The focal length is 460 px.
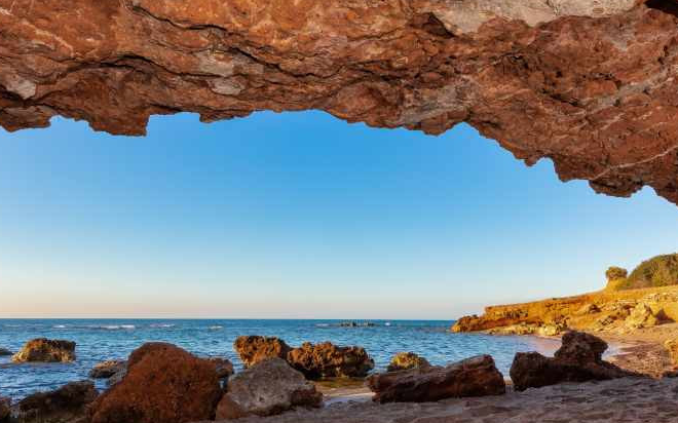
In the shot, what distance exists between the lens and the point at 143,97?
5958 millimetres

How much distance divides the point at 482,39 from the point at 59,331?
71.7 metres

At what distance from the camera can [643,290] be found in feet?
168

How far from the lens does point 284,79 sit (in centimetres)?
568

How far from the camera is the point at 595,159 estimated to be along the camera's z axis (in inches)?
310

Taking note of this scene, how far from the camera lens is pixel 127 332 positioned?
6069cm

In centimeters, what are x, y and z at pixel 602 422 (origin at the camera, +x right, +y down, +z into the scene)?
(277, 225, 541)

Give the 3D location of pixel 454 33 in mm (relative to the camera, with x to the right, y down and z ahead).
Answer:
(1188, -1930, 5042)

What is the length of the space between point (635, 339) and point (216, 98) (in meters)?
29.6

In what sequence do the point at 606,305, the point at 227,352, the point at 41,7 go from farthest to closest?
1. the point at 606,305
2. the point at 227,352
3. the point at 41,7

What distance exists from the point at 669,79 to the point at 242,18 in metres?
5.21

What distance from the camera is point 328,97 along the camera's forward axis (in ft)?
20.7

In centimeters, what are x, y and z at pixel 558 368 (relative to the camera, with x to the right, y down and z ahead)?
(434, 315, 1009)

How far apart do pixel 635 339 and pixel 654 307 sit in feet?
24.5

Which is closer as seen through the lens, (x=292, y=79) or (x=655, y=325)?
(x=292, y=79)

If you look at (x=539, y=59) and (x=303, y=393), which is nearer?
(x=539, y=59)

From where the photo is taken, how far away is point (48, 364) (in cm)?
2028

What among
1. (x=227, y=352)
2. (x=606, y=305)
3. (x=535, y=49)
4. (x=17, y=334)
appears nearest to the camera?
(x=535, y=49)

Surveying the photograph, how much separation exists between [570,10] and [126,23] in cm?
446

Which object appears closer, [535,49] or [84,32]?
[84,32]

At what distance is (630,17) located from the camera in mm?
5233

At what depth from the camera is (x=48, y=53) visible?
4.70 metres

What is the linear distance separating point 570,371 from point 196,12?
974 centimetres
